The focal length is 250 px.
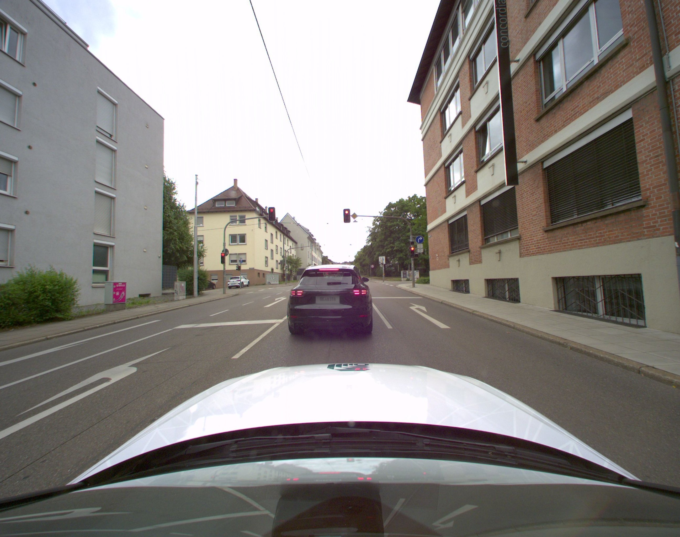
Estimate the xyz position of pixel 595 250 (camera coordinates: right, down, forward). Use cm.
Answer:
(648, -42, 659)

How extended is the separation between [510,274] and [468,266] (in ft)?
11.3

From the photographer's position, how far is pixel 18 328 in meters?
7.95

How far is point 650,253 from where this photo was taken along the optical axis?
540 cm

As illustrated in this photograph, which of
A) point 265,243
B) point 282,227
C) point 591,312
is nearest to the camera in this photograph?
point 591,312

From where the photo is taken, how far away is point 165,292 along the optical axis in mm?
18437

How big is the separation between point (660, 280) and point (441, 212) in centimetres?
1247

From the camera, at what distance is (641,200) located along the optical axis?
216 inches

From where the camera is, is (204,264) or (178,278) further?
(204,264)

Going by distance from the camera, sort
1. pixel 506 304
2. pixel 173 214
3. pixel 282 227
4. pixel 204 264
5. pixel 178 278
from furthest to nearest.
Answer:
pixel 282 227
pixel 204 264
pixel 173 214
pixel 178 278
pixel 506 304

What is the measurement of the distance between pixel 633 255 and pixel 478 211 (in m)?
6.96

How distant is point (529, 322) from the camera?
6.44 m

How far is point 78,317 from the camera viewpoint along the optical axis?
9.78 metres

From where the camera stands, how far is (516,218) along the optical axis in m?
9.70

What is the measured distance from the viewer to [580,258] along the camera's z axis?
6.98m

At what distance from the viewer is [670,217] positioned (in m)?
4.93

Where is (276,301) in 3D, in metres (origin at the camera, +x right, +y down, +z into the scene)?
(-3.56, 1.76, 13.27)

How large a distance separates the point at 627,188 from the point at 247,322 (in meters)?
10.2

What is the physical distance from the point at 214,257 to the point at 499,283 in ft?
122

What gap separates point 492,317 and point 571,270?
101 inches

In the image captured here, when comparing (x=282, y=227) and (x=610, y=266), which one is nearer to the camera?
(x=610, y=266)

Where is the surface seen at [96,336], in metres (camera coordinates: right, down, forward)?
(-6.87, 1.91, 7.05)

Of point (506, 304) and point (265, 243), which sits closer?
point (506, 304)
